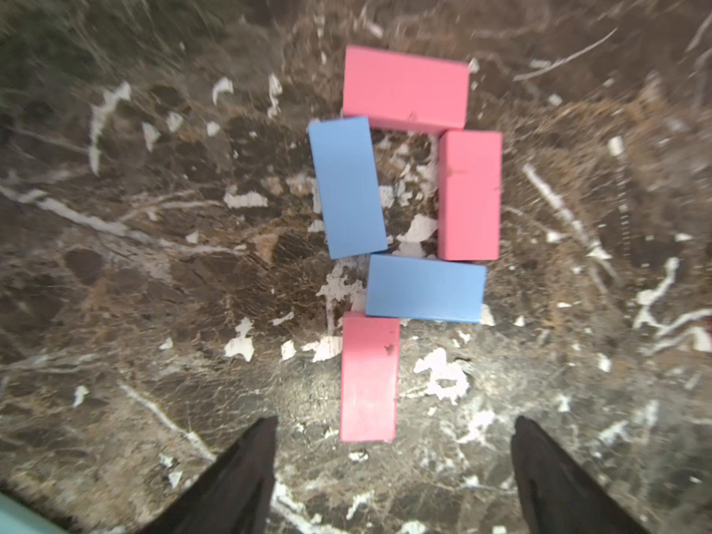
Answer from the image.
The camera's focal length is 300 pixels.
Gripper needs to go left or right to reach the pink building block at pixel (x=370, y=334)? Left
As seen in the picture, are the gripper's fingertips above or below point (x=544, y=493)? Above
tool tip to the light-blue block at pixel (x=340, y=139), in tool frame Left by 2.6cm / up by 7.4cm / forward by 8.8cm
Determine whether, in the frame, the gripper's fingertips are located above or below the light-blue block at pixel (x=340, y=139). Below
